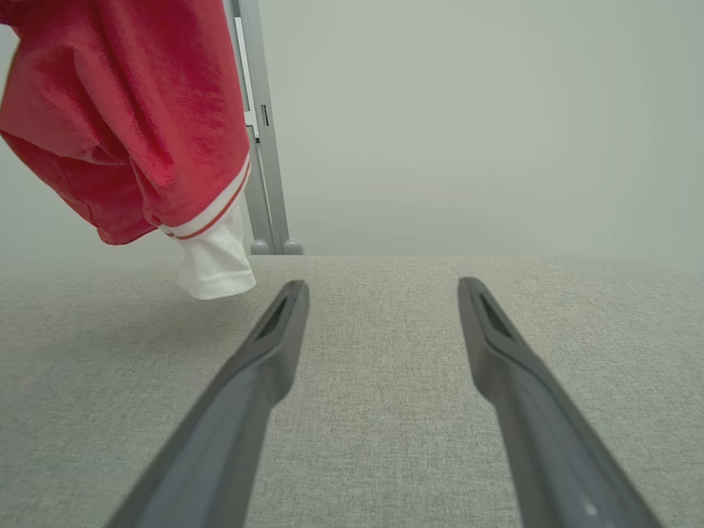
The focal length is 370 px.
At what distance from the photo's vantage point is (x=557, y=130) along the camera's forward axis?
2.151ft

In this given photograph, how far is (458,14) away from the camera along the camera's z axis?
0.582 meters

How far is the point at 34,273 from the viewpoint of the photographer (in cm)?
43.9

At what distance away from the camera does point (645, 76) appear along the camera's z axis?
60.1 cm

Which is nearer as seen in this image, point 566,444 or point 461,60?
point 566,444

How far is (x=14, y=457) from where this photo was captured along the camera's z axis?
0.225m

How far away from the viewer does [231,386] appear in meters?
0.074

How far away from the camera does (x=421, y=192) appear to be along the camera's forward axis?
729 millimetres

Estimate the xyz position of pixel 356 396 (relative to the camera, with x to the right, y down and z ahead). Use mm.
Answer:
(3, 89, 253)

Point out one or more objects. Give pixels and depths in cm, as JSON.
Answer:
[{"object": "pale wall", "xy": [528, 104], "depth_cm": 63.8}]

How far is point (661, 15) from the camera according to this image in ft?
1.825

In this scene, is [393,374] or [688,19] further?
[688,19]

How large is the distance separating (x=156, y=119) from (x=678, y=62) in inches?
31.93

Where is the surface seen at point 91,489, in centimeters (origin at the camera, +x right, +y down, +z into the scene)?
(-14.3, 12.4, 20.7)

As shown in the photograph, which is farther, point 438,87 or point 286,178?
point 286,178

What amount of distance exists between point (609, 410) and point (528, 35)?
23.69 inches

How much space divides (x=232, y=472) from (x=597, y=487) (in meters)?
0.057

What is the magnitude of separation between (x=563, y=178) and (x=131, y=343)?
74.0 centimetres
